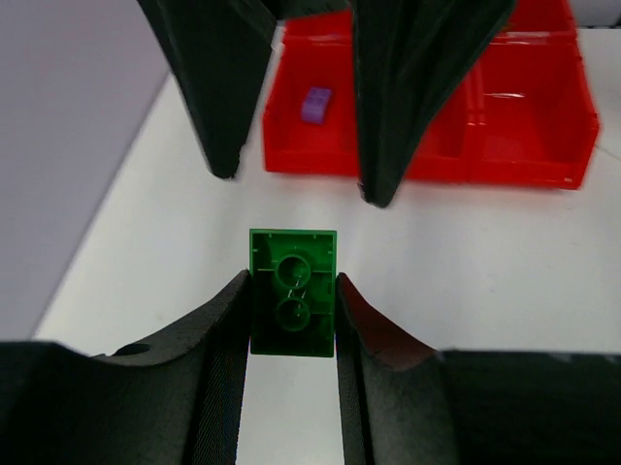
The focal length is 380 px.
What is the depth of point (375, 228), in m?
0.448
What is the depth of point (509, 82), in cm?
49.6
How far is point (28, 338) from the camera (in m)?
0.430
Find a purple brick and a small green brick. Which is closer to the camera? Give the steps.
Purple brick: pixel (317, 97), depth ≈ 53.1 cm
Small green brick: pixel (292, 261), depth ≈ 13.9 cm
Compare the depths: 13.9 < 53.1
Closer: small green brick
